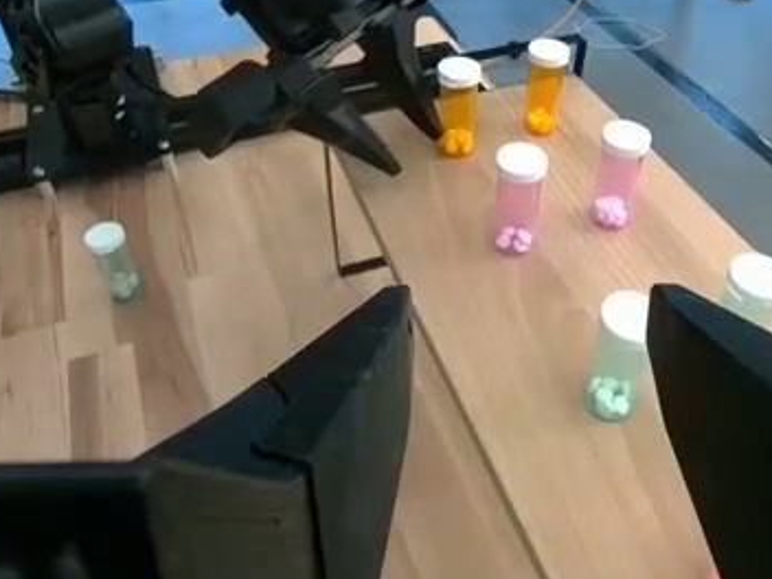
Q1. If the gripper moves 160 millimeters in the direction it points, is it still short of the white cap at (520, 159), or not?
(a) Yes (b) No
A1. (a) Yes

Q2. Lateral shift needed to align the end effector with the pink bottle at (623, 134)?
(a) left by 70 millimeters (b) right by 70 millimeters
A2. (b) right by 70 millimeters

Q3. Check whether the end effector's approach axis comes within 31 millimeters of the white cap at (520, 159).
(a) No (b) Yes
A3. (a) No

Q4. How far is the pink bottle at (623, 134) beyond where the jaws currently end, along the gripper axis?
(a) 1352 millimeters (b) 797 millimeters (c) 470 millimeters (d) 277 millimeters
A4. (d) 277 millimeters

